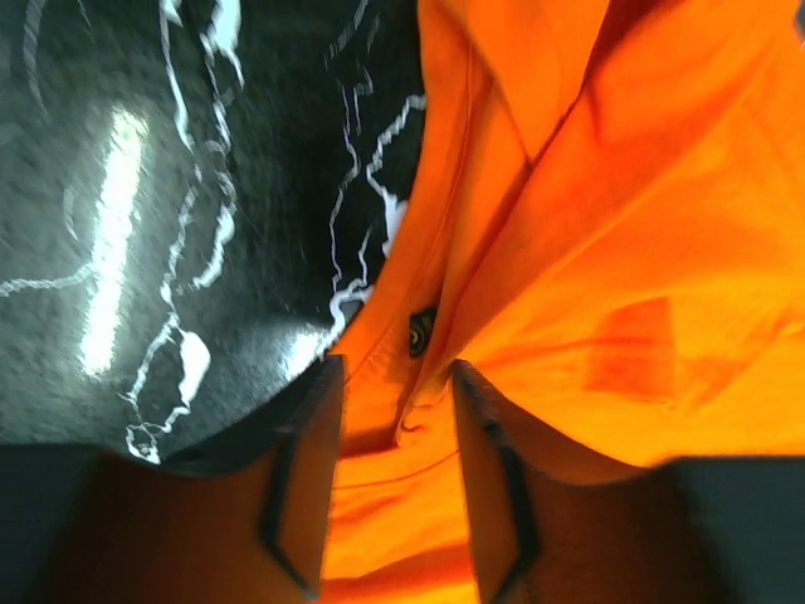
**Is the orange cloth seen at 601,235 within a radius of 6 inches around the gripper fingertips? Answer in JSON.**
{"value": true}

